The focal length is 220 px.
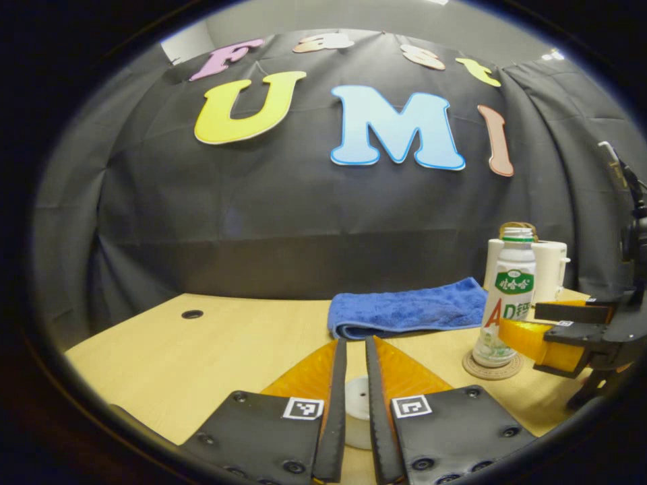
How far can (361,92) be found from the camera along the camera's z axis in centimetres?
53.2

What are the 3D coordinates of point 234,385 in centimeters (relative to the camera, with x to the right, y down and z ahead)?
(-13.3, 21.8, 21.8)

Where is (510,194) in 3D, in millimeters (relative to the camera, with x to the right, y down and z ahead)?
(607, -191, 507)

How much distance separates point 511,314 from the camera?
16.1 centimetres

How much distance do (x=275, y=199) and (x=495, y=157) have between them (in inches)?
27.83

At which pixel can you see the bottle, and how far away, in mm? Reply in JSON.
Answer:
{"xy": [508, 299], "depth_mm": 167}

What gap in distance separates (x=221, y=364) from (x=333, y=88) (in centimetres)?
84.4

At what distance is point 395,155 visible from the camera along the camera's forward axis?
1.763ft

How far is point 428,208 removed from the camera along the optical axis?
1.777ft

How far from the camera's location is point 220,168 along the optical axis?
0.560m

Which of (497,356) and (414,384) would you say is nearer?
(414,384)

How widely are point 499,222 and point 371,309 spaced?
0.512 meters

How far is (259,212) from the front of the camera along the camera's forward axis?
57.7 cm

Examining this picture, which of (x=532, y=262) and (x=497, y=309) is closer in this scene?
(x=532, y=262)

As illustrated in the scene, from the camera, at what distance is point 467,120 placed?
0.497 m

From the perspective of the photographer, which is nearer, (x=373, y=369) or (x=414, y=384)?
(x=414, y=384)

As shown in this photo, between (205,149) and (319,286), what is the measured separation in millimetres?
594

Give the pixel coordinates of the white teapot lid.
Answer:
(356,411)

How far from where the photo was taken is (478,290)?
0.394m
